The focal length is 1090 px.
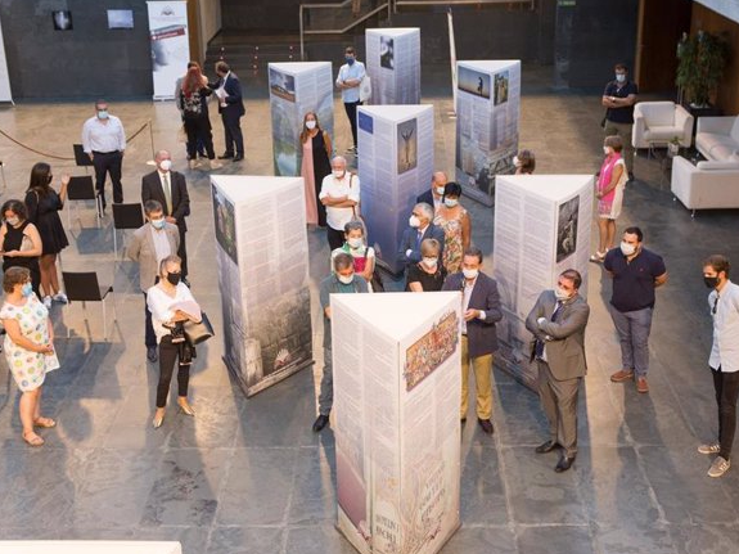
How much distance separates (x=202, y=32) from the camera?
2419cm

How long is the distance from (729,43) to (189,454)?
1242cm

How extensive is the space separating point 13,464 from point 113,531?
1365 millimetres

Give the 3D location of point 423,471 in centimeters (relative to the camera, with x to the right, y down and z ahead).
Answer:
(35, 127, 709)

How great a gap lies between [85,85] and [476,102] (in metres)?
11.0

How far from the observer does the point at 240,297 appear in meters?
9.53

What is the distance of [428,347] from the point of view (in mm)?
6814

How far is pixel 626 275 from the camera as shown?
9.33 m

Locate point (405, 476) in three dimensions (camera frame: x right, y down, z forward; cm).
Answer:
(23, 127, 693)

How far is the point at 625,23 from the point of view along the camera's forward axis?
2233 cm

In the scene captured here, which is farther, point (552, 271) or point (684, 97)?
point (684, 97)

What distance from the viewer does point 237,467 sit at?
8763mm

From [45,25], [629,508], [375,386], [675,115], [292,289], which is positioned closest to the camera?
[375,386]

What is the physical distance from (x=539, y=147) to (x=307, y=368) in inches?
350

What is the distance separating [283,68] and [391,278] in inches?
158

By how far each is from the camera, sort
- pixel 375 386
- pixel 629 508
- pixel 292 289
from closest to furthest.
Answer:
pixel 375 386, pixel 629 508, pixel 292 289

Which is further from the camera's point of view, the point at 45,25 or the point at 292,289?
the point at 45,25

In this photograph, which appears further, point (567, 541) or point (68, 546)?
point (567, 541)

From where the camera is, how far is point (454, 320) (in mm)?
7141

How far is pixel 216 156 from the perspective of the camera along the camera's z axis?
17682mm

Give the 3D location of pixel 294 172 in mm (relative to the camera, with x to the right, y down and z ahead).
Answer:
(-1039, -1450, 15119)

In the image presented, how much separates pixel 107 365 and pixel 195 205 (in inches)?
197

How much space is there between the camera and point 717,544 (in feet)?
25.3
